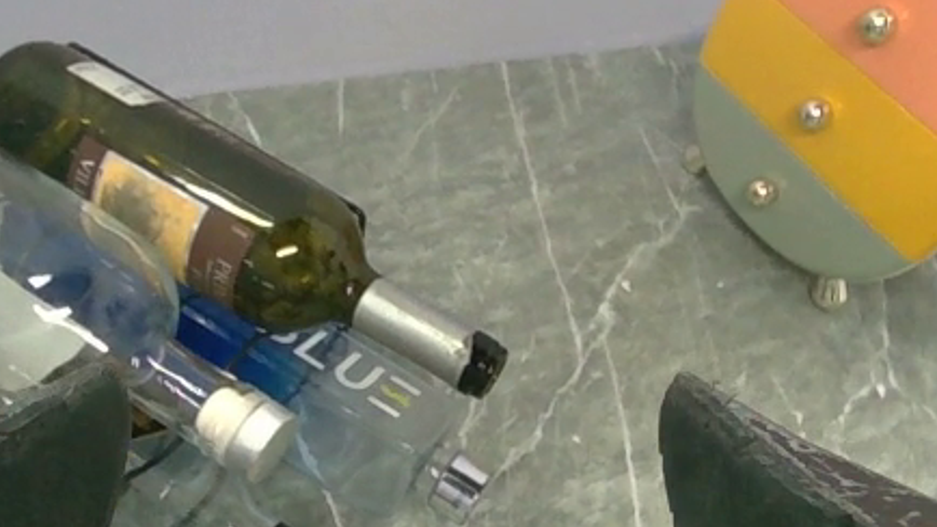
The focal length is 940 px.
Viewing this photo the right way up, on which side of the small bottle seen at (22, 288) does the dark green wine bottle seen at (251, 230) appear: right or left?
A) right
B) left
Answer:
A
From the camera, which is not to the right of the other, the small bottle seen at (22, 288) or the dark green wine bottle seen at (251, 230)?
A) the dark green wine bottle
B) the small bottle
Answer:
B
